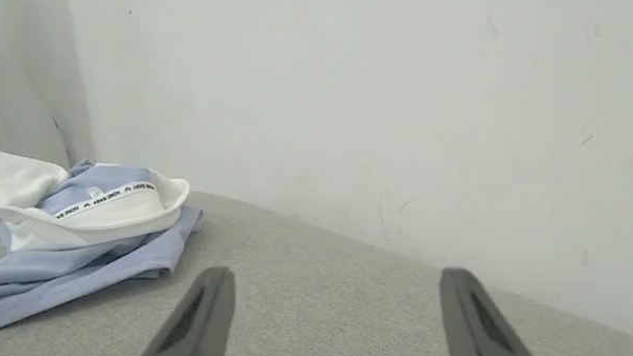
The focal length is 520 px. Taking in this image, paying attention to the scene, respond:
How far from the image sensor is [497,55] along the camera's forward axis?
558 millimetres

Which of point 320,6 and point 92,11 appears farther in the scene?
point 92,11

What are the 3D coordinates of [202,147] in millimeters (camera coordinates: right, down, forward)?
(-194, -49, 916)

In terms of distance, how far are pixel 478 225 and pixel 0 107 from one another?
0.911 m

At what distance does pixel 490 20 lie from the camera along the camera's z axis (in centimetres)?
55.6

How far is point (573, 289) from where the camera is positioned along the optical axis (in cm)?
55.2

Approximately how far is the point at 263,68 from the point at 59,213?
390 mm

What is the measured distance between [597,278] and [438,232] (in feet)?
0.634

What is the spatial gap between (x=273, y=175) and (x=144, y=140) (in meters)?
0.337

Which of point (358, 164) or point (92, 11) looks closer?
point (358, 164)

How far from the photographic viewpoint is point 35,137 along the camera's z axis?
111.0 cm

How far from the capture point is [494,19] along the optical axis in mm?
553

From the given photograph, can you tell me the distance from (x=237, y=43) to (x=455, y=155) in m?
0.373

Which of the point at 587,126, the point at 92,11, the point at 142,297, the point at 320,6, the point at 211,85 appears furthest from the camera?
the point at 92,11

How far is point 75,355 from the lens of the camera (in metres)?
0.350

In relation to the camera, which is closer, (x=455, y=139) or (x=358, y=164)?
(x=455, y=139)

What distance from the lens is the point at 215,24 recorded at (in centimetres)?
82.0

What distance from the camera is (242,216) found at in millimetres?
615

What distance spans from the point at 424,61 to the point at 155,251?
36.6 cm

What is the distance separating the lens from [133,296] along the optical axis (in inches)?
16.51

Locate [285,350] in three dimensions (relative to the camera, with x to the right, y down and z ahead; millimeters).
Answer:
(-22, 119, 347)

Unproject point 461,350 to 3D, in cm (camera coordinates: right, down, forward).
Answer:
(2.6, 3.0, 8.7)

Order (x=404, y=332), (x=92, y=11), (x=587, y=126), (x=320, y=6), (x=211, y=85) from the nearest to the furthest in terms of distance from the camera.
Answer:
(x=404, y=332)
(x=587, y=126)
(x=320, y=6)
(x=211, y=85)
(x=92, y=11)
